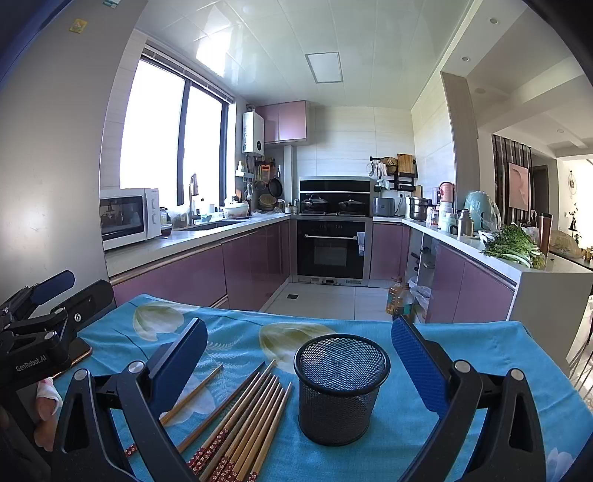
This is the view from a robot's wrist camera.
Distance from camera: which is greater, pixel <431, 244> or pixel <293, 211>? pixel <293, 211>
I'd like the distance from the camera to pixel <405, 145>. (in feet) 8.0
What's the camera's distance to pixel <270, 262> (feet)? 6.6
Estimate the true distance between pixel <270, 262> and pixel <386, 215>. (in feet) 4.4
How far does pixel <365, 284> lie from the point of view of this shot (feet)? 8.0
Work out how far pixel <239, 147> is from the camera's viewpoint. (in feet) 7.6
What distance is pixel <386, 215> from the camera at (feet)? 7.6
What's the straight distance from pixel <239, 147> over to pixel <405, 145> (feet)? 6.7
